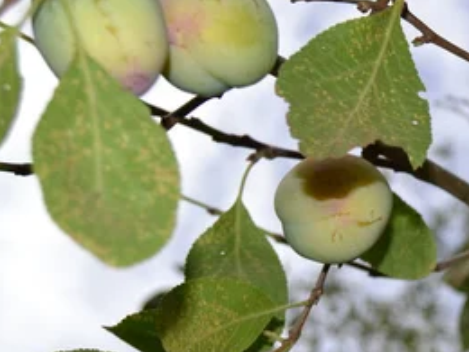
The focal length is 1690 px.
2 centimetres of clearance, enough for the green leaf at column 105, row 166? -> no
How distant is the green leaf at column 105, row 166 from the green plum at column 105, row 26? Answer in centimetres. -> 4.6
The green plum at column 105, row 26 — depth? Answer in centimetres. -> 49.1
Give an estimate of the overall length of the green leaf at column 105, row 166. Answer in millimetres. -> 58
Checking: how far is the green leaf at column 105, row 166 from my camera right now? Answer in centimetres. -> 46.9
